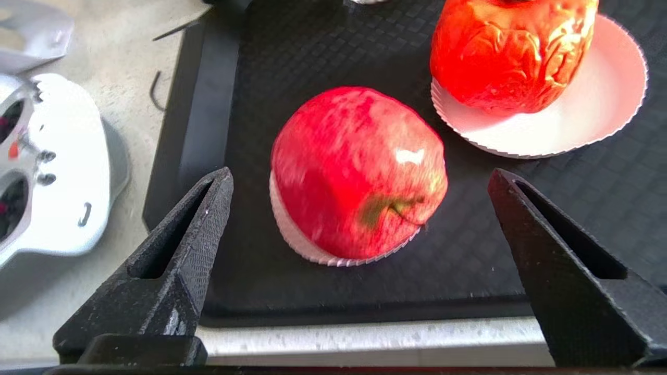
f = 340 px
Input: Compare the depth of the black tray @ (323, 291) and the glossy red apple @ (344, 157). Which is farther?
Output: Farther: the black tray
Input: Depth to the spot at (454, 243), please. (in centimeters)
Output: 18.4 cm from the camera.
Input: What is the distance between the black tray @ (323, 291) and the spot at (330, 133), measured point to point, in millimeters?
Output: About 102 mm apart.
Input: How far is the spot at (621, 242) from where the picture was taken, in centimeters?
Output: Roughly 15.9 cm.
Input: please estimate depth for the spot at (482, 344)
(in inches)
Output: 6.5 in, roughly.
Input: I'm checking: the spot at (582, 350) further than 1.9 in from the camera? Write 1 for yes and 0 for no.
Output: 1
